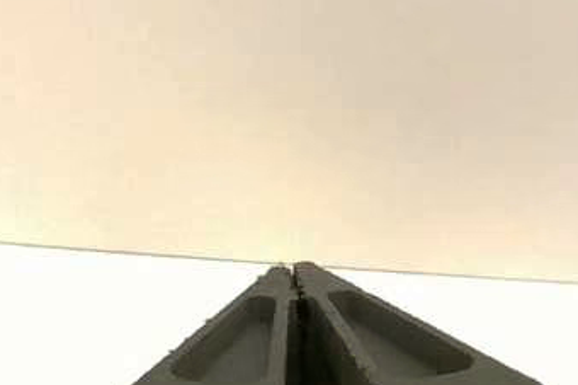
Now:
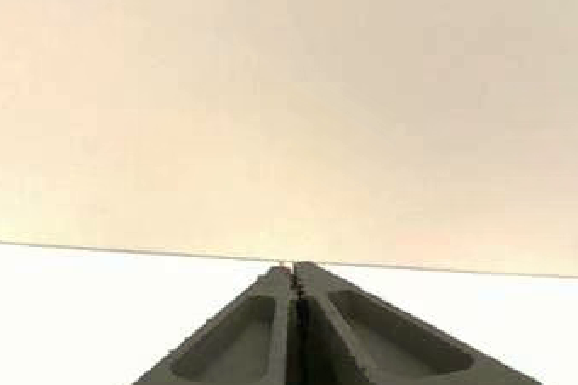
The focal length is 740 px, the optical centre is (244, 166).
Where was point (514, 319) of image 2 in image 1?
[508, 320]
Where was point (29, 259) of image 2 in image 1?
[25, 259]
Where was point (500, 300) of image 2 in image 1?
[494, 302]
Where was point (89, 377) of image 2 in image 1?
[87, 375]
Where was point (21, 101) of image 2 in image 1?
[19, 100]
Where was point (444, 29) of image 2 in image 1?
[439, 31]
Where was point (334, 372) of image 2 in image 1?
on the gripper
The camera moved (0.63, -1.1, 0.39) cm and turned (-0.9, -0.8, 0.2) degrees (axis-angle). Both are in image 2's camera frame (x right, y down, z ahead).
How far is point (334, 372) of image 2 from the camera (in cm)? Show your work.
Same point in image 1: it moves with the camera, so can't triangulate
Estimated depth: about 10.4 cm
